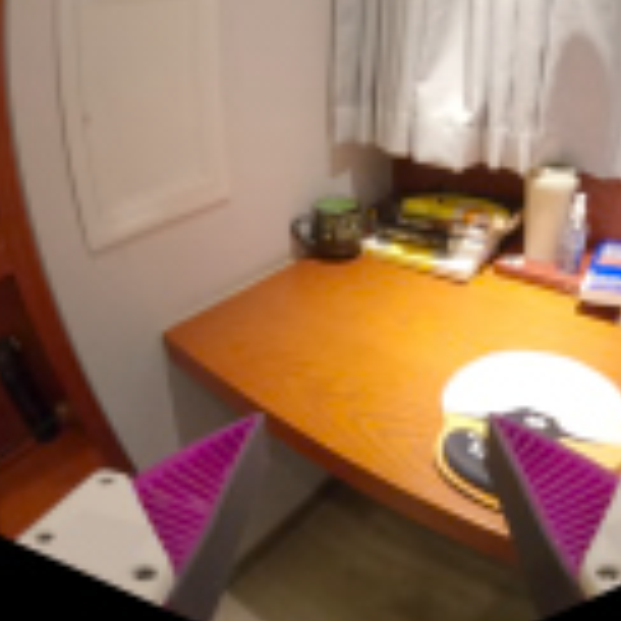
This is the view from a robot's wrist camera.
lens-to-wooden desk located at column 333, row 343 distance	23.7 inches
